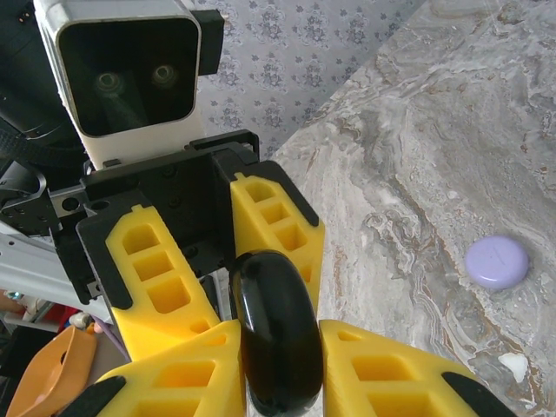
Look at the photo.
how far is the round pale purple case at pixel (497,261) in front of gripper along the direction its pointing 17.8cm
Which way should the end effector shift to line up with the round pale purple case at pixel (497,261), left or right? right
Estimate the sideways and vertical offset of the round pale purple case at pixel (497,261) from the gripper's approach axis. 19.2cm right, then 9.7cm down
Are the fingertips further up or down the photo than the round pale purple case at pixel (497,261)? down
